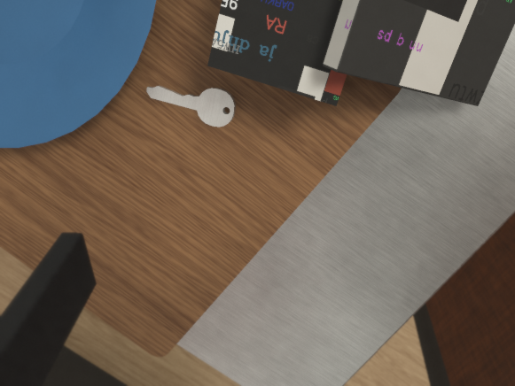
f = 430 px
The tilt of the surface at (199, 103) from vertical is 85°.
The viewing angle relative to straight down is 23°.
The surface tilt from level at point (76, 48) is 21°.
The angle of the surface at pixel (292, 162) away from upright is 90°.
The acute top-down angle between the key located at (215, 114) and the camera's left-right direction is 12°.
